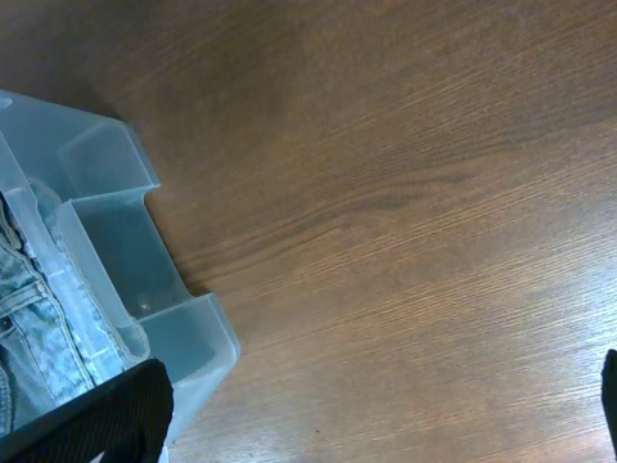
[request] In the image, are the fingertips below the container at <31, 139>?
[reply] Yes.
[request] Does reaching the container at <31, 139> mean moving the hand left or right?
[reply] It's left for the container at <31, 139>.
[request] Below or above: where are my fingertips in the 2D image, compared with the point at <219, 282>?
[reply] The fingertips appear below the point at <219, 282> in the 2D image.
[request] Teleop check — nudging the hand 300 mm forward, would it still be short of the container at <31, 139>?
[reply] No.
